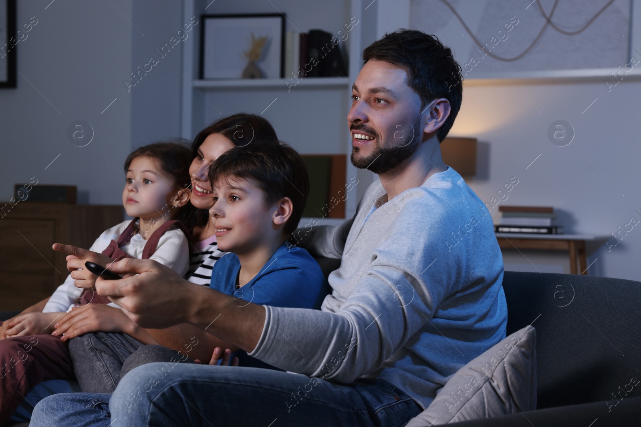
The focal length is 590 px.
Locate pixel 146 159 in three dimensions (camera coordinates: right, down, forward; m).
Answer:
(-0.53, -0.17, 1.78)

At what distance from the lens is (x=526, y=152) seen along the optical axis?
3.57 metres

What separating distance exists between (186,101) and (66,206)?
3.71 ft

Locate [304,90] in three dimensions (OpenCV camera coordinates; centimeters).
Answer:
(-10, -76, 363)

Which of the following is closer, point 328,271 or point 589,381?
point 589,381

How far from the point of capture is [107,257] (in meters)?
0.98

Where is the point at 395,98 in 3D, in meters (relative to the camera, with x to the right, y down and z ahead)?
(0.16, -0.25, 1.26)

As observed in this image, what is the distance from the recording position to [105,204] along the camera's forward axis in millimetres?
2920

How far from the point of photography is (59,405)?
1089 millimetres

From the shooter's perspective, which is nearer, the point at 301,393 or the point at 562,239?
the point at 301,393

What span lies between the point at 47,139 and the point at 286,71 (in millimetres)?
1384

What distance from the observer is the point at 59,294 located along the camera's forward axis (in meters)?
1.70

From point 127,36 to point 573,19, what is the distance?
2.48 m

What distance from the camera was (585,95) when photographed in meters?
3.46

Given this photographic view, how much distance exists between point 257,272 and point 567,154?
2.67 m

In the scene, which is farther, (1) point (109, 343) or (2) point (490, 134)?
(2) point (490, 134)

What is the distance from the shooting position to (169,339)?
1265 millimetres

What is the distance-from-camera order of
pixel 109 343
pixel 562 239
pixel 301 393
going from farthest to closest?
pixel 562 239 → pixel 109 343 → pixel 301 393

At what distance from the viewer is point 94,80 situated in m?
2.98

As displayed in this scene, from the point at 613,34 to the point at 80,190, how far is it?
10.0 feet

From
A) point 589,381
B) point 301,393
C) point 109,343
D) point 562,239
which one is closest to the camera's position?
point 301,393

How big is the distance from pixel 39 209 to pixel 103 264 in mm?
2002

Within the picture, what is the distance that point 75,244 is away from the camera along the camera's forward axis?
8.86 feet
